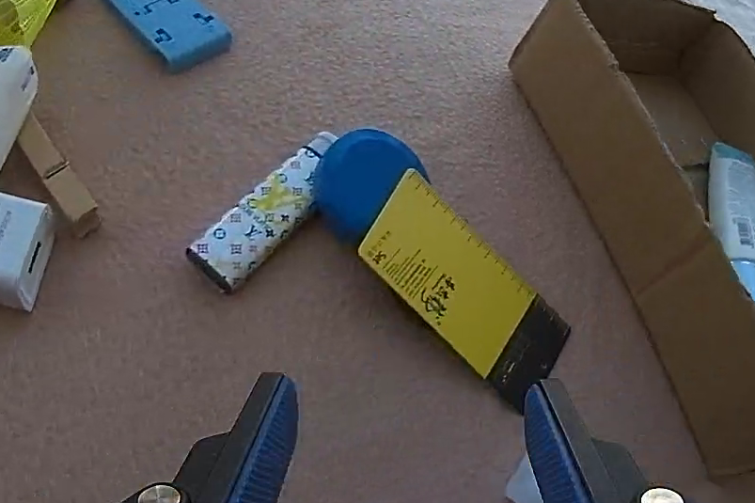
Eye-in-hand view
Depth to the bottle seen at x=745, y=224, please. Don't use digits. twenty-eight centimetres
How wide must the gripper open to fit around the patterned lighter? Don't use digits. two centimetres
Could you work out the distance between the patterned lighter seen at x=254, y=227 and the bottle seen at x=745, y=224? Don't use digits. twenty-five centimetres
